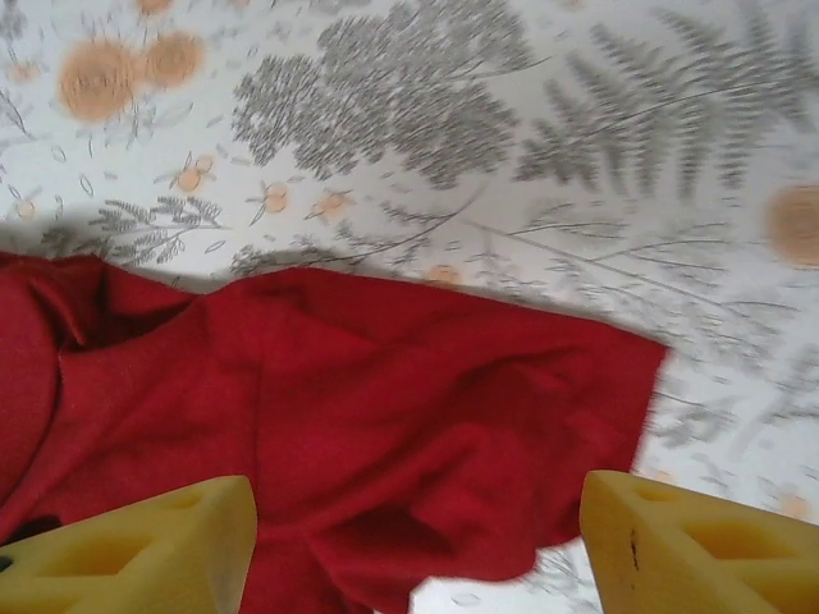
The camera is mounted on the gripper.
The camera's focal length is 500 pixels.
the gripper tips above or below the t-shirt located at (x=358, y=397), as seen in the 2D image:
below
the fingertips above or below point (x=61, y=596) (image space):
above
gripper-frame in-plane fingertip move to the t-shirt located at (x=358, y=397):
left: 2.4cm; down: 5.6cm
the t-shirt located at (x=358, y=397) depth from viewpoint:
21.7cm
